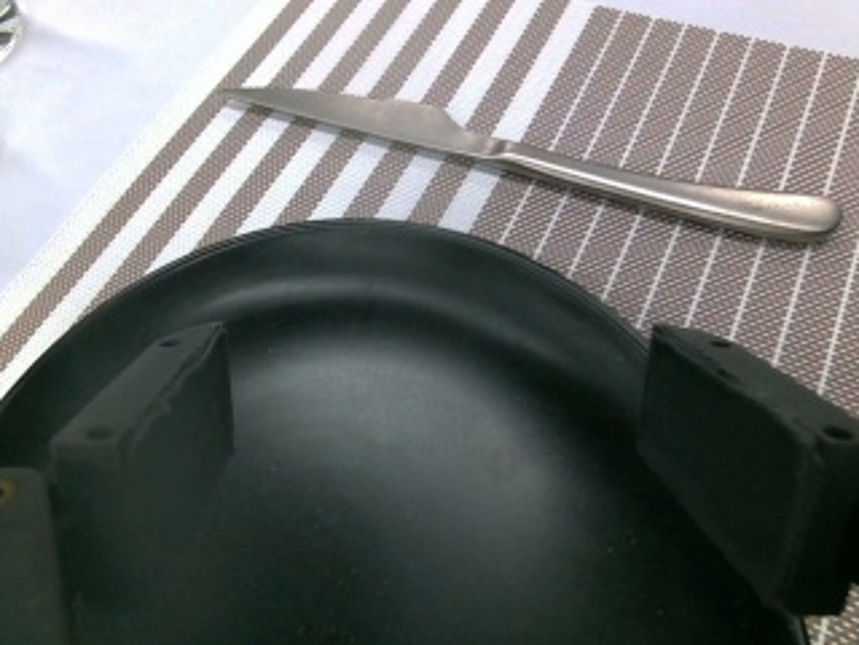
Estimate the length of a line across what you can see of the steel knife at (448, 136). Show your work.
Real span ~ 22.5 cm
Edge pixels: (240, 88), (836, 227)
Apparent span = sqrt((836 - 240)**2 + (227 - 88)**2) = 612 px
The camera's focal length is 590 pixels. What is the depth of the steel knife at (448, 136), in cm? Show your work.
Distance = focal length * real span / apparent span = 590 * 22.5 / 612 = 21.7 cm
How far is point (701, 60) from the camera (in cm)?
22.6
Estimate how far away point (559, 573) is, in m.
0.144
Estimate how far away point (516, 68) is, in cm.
23.8
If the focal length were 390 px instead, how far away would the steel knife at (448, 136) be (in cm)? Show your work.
Distance = focal length * real span / apparent span = 390 * 22.5 / 612 = 14.3 cm
